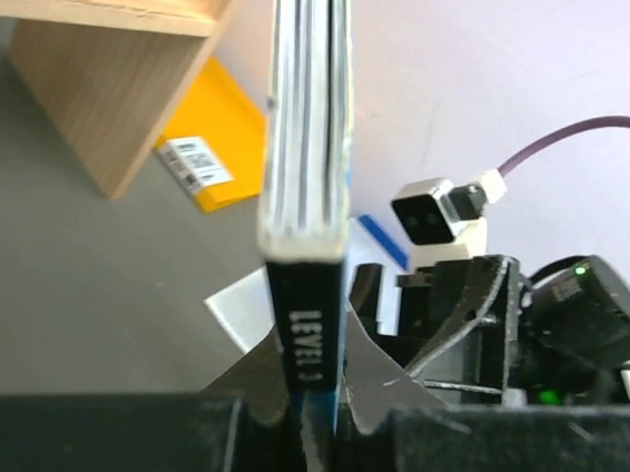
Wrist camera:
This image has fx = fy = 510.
Relative to pixel (424,322), pixel (167,166) is further back by 0.235 m.
Relative to pixel (488,357), pixel (181,137) is further back by 0.316 m.
Relative to pixel (512,268), pixel (606,129) is further back by 0.325 m.
Between pixel (426,164) and pixel (167,166), the distance is 0.359 m.
